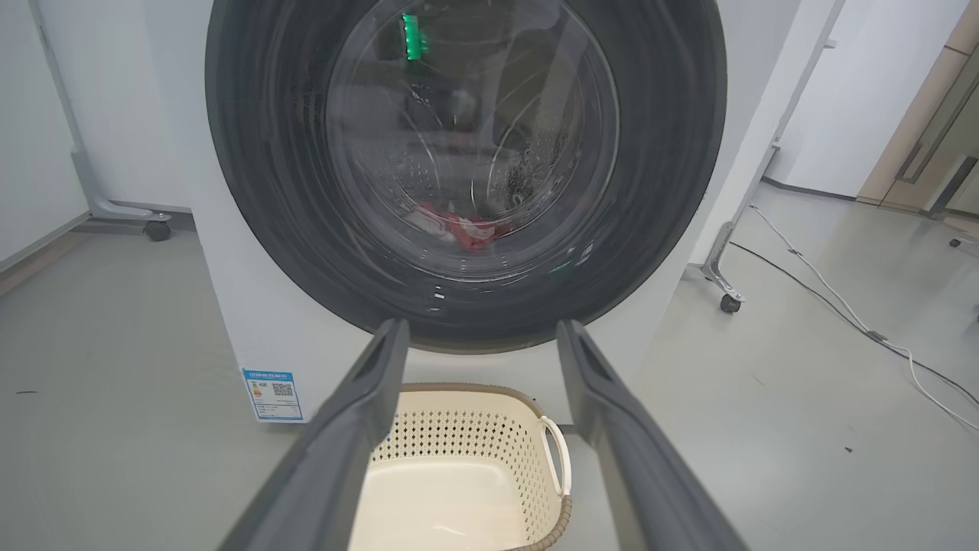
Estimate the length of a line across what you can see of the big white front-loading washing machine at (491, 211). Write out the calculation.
Real span ≈ 49.8 cm
Endpoints: (193, 211), (695, 211)
Apparent span = 695 − 193 = 502 px
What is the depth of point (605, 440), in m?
0.06
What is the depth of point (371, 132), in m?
0.37
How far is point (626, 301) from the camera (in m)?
0.47
